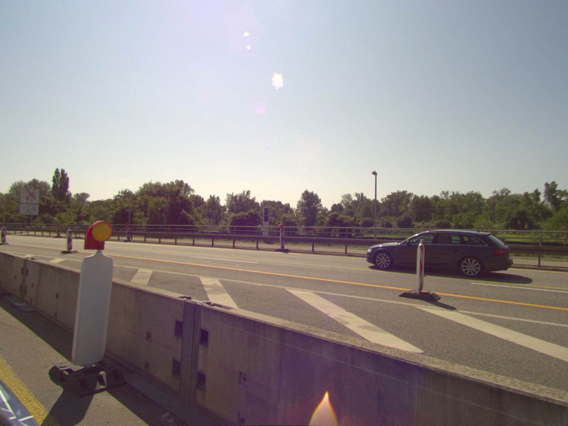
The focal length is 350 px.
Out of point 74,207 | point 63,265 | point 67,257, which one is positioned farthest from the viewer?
point 74,207

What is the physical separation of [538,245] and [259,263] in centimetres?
938

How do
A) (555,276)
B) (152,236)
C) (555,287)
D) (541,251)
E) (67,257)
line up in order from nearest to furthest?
(555,287) → (541,251) → (555,276) → (67,257) → (152,236)

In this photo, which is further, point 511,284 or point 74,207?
point 74,207

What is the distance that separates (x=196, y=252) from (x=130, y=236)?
42.3ft

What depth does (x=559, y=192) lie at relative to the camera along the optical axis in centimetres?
8088

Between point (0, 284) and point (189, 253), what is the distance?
10.8 metres

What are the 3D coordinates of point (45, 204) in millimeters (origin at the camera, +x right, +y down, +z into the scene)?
(-42451, -1442, 62142)

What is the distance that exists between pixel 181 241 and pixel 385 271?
20107mm

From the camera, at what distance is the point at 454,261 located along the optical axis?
11330 mm

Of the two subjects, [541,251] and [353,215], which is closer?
[541,251]

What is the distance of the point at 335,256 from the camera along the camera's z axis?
56.4 feet

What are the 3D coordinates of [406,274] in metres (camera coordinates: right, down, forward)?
(4.00, 1.95, 11.65)

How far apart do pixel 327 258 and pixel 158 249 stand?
11242 mm

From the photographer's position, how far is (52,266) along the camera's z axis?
44.9 feet

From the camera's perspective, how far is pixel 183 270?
12662 mm

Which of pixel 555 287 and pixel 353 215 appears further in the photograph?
pixel 353 215

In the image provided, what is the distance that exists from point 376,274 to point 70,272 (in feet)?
34.2

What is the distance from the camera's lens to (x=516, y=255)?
1033 centimetres

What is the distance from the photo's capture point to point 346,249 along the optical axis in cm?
1821

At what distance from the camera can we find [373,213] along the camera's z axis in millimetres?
21683

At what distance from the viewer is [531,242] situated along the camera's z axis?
33.8 ft

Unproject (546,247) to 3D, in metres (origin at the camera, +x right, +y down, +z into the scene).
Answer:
(7.44, 0.95, 10.19)
